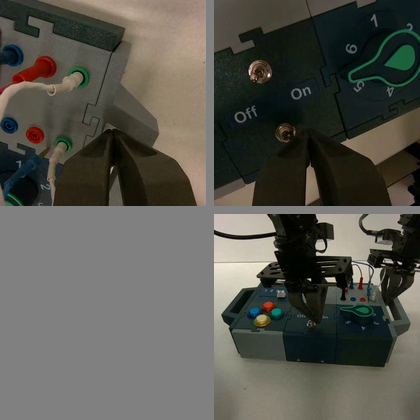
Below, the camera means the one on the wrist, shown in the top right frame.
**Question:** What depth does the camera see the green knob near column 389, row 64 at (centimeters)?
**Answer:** Around 13.8 cm.

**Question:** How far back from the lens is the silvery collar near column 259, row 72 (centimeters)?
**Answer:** About 13.9 cm.

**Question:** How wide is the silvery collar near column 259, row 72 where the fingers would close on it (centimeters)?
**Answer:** I'd put it at 1.7 cm.

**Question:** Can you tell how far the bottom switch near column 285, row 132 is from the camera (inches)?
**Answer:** I'd say 6.1 in.

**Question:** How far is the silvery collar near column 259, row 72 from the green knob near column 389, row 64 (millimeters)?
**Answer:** I'd say 97 mm.

